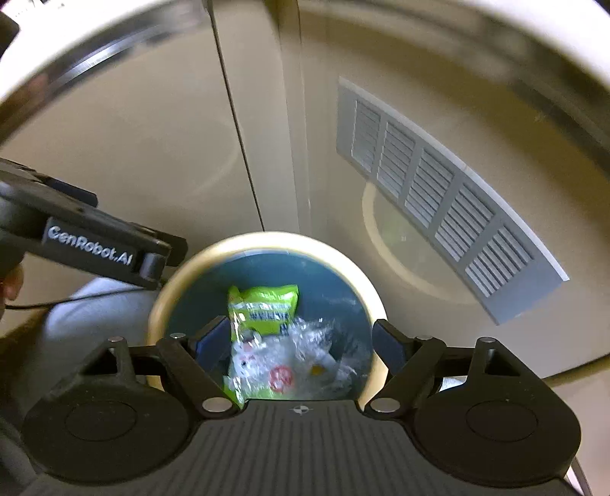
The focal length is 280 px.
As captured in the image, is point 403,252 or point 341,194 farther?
point 341,194

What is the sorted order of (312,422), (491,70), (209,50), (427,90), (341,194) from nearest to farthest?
(312,422) < (491,70) < (427,90) < (209,50) < (341,194)

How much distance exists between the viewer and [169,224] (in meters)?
0.375

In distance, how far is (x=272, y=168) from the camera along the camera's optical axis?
0.405 m

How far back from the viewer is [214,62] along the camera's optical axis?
23.5cm

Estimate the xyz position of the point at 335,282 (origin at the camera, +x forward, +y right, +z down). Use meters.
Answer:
(0.391, 0.045, 0.036)

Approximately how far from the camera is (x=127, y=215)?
1.047 feet

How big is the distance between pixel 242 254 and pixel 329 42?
289 mm

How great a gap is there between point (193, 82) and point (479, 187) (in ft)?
0.925

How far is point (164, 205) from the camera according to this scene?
1.132 ft

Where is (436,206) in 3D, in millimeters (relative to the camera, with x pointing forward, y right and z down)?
(218, 112, -41)

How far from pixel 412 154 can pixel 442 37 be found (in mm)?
106

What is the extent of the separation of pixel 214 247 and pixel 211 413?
1.139 ft

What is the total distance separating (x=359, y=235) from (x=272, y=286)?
165 millimetres

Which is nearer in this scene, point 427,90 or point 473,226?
point 427,90

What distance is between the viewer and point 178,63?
0.215 m

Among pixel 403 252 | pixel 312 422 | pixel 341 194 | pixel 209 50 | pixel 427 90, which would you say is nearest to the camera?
pixel 312 422

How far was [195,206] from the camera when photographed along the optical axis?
37.7 centimetres

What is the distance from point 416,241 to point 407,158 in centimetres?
8.8

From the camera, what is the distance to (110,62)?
168 mm

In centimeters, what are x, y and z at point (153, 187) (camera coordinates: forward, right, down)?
(31.3, -18.6, -8.6)

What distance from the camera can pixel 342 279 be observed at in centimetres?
37.1

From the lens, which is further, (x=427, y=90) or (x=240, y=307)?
(x=240, y=307)
